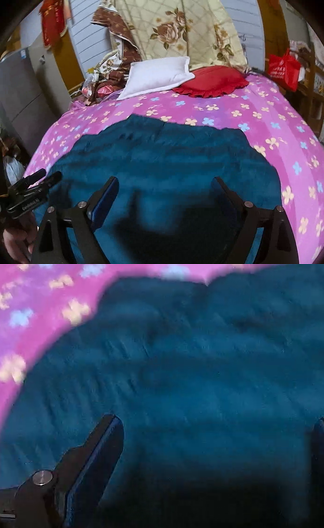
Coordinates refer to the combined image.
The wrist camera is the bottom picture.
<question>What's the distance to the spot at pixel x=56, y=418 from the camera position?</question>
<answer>approx. 16.7 centimetres</answer>
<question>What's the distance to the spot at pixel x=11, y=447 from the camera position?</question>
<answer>approx. 15.2 centimetres</answer>
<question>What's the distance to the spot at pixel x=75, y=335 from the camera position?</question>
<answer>approx. 21.5 centimetres</answer>
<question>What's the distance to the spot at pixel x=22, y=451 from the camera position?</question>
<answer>approx. 14.8 centimetres</answer>
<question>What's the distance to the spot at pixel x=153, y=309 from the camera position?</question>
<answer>approx. 22.6 centimetres</answer>
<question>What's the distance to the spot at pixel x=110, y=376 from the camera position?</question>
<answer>approx. 18.5 centimetres</answer>
